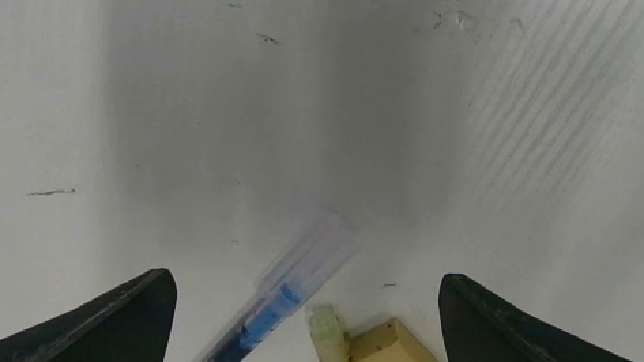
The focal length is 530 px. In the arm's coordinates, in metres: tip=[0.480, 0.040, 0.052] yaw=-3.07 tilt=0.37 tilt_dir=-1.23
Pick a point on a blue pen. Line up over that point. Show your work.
Blue pen: pixel (327, 245)
Going straight down, the gripper lands at: (318, 234)
Offset right in the image ≈ 0.003 m
Offset up in the image ≈ -0.004 m
Image right, in the arm's axes = (cos(yaw), sin(yaw)) = (cos(-3.07), sin(-3.07)) = (-0.997, -0.072)
Image up, in the arm's axes = (-sin(yaw), cos(yaw)) = (0.072, -0.997)
Move = offset right · image right + offset up · image up = 0.003 · (-0.997, -0.072) + (-0.004) · (0.072, -0.997) = (-0.003, 0.004) m
Goal = tip + move = (0.480, 0.040) + (-0.003, 0.004) = (0.477, 0.044) m
Length of the move = √((-0.003)² + 0.004²) = 0.005 m
Lined up before the move (within 0.02 m)? 0.005 < 0.02, so yes
